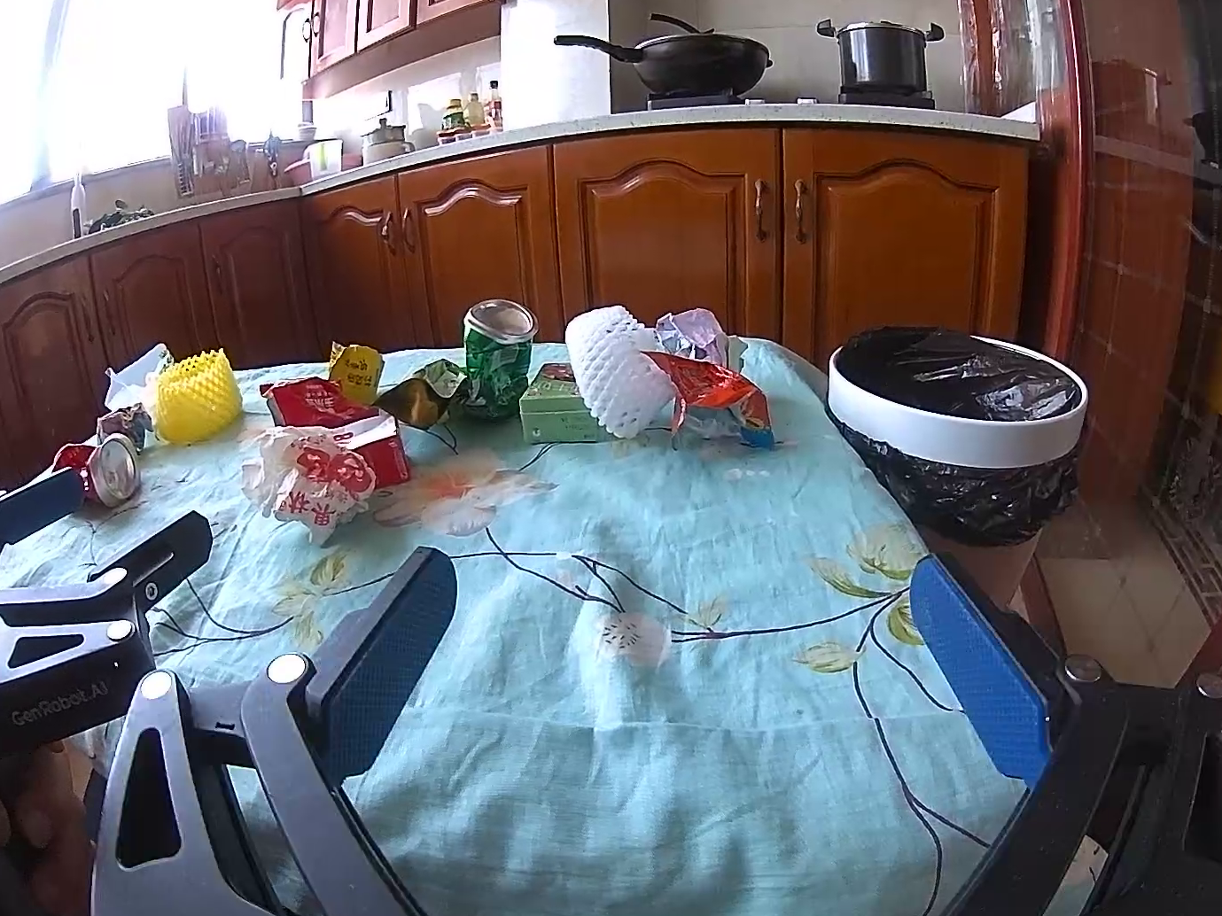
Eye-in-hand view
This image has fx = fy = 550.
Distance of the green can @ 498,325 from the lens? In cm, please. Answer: 36.5 cm.
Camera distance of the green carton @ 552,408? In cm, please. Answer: 34.3 cm.
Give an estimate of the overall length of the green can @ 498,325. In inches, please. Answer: 3.5 in.
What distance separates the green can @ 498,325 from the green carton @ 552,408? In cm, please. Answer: 7.6 cm.
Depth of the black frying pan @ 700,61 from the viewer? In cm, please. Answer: 103.1 cm.
